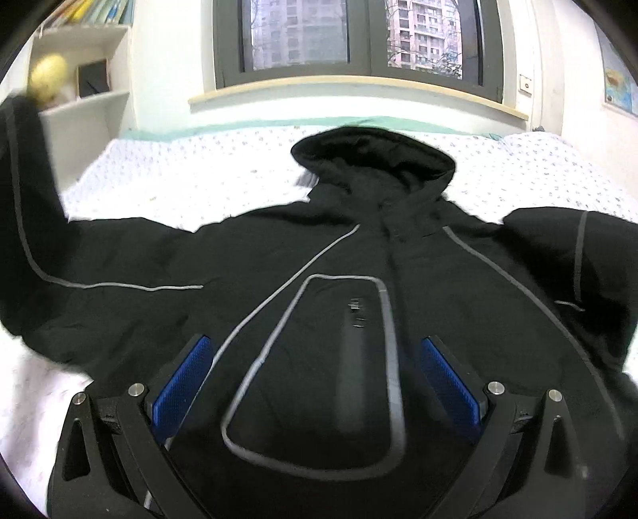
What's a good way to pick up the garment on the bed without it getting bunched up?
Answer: Grasp it at both shoulders and lift slowly so the soft fabric hangs evenly.
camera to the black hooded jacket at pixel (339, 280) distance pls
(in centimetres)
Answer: 21.9cm
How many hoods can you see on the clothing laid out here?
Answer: There is one hood.
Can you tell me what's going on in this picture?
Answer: A black hooded jacket with grey piping is spread out on a bed with patterned white bedding, in front of a window and a white shelf, with a gripper's blue-padded fingers reaching in from below.
